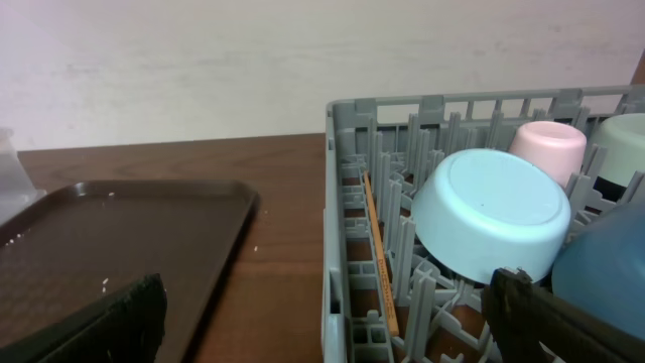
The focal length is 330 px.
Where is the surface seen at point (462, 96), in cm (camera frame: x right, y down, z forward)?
(19.7, -11.6, 45.0)

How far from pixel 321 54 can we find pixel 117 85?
36.5 centimetres

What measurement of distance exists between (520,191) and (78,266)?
1.417 feet

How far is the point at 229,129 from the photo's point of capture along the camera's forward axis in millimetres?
616

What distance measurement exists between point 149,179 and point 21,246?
0.171 m

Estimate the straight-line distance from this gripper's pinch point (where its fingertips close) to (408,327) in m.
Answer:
0.157

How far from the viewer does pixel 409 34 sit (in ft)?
1.754

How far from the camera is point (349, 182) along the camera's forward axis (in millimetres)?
439

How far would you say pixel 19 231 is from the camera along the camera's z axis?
15.89 inches

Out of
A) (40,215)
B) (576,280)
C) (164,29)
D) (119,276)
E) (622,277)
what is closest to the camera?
(622,277)

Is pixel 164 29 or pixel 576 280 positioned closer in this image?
pixel 576 280

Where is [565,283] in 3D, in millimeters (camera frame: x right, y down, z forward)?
(161, 68, 212)

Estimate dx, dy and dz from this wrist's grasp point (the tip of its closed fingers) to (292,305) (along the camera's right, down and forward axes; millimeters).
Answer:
(-24, 77, 198)

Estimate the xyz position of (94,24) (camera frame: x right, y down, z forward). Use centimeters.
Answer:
(-36.5, -25.2, 52.5)

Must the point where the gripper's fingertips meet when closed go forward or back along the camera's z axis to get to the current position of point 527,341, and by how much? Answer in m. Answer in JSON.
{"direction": "back", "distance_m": 0.021}

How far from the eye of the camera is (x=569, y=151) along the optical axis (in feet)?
0.957

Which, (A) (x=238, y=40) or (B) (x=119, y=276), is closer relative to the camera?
(B) (x=119, y=276)

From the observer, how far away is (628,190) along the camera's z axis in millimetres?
327

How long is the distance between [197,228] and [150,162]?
0.233 metres

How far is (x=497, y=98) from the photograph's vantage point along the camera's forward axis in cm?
45.0

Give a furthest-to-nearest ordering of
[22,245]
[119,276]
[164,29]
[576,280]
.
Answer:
1. [164,29]
2. [22,245]
3. [119,276]
4. [576,280]

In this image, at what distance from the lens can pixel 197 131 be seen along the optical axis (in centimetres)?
61.8

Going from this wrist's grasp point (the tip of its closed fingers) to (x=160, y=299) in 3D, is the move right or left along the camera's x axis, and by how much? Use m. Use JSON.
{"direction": "left", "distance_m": 0.046}

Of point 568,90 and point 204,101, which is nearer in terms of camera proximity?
point 568,90

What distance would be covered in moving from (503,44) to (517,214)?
43.6 cm

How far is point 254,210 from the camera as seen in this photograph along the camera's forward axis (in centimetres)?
42.2

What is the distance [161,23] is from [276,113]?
0.233m
